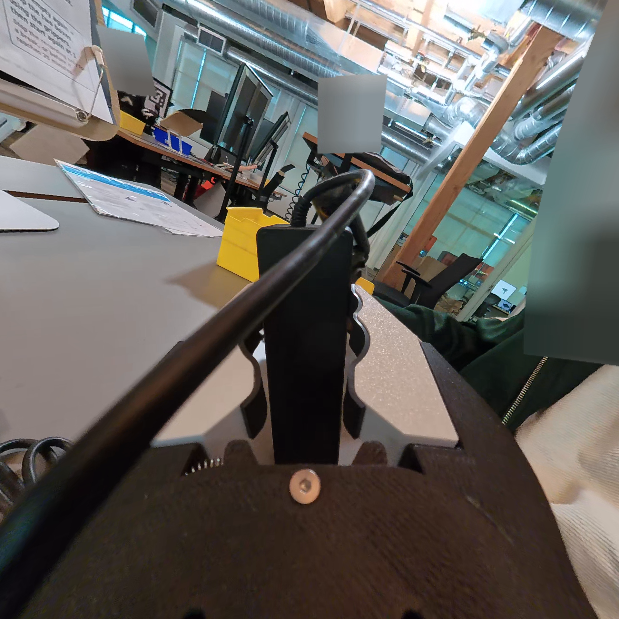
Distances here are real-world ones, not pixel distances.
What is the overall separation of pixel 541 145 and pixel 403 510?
14.219 feet

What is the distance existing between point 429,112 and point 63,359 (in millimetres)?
5826

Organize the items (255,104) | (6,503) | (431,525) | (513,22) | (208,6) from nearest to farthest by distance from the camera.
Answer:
1. (431,525)
2. (6,503)
3. (255,104)
4. (513,22)
5. (208,6)

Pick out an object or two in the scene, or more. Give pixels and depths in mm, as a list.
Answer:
- grey table [83,318]: 229 mm

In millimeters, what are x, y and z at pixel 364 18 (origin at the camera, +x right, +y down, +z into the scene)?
(785, -4180, 3731)

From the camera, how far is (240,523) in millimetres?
45

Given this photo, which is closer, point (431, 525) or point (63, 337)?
point (431, 525)

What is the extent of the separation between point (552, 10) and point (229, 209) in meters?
2.903

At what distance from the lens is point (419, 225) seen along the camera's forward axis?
2.688 metres

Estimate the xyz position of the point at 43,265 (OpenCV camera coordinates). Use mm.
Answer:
(-270, -45, 264)

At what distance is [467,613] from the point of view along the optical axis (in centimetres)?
3.7

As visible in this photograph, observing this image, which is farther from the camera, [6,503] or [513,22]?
[513,22]

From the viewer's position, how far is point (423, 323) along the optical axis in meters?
0.419

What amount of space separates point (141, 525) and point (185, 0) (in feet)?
23.646

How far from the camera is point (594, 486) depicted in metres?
0.218

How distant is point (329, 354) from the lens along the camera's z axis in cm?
14.1

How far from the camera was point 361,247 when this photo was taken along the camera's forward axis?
323 millimetres

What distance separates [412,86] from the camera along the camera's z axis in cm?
370.4
